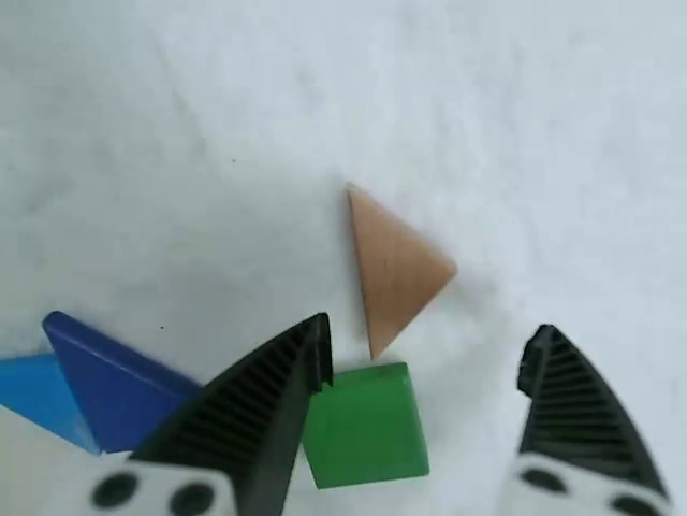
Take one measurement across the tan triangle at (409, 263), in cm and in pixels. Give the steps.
True size ≈ 2.3 cm
Opposite edges: (358, 272), (447, 258)
Size in pixels = √((447 − 358)² + (272 − 258)²) = 90 px
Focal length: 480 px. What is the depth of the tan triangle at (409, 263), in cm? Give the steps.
Depth = focal length × true size / size in pixels = 480 × 2.3 / 90 = 12.3 cm
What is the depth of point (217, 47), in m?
0.110
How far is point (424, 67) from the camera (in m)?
0.109
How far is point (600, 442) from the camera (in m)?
0.083
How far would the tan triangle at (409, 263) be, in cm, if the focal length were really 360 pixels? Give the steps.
Depth = focal length × true size / size in pixels = 360 × 2.3 / 90 = 9.2 cm
